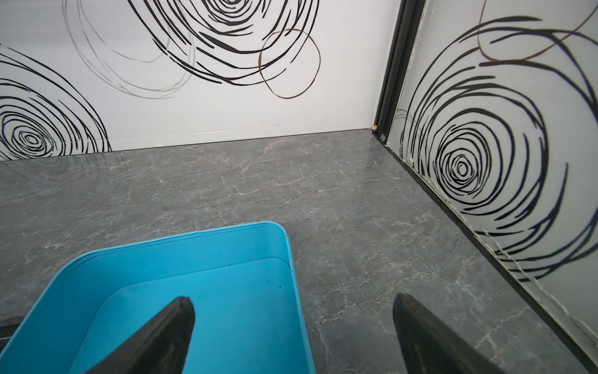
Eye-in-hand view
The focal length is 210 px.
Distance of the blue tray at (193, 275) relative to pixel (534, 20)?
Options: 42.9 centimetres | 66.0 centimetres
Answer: 42.9 centimetres
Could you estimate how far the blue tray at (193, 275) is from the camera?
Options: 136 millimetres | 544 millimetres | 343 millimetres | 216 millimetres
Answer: 216 millimetres
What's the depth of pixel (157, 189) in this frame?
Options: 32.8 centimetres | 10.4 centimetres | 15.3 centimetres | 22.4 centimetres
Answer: 32.8 centimetres
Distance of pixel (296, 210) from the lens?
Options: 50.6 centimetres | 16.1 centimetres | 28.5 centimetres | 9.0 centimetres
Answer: 28.5 centimetres
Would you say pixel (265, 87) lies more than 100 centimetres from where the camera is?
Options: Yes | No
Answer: No
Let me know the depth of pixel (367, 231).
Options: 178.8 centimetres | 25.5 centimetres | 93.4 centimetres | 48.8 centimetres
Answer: 25.5 centimetres
